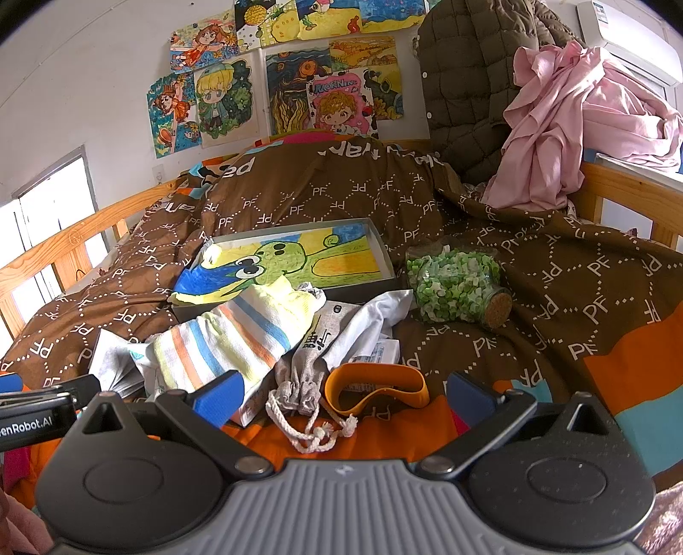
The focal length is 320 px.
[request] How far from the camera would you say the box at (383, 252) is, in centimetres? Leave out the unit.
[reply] 54.0
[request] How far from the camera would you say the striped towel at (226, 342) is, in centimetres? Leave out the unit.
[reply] 30.3
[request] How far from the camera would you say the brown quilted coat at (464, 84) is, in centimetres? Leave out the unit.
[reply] 69.0
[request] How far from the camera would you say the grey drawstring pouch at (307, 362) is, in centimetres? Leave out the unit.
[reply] 29.6
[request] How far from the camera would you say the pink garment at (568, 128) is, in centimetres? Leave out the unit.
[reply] 40.5
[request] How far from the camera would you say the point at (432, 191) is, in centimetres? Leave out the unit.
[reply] 66.5
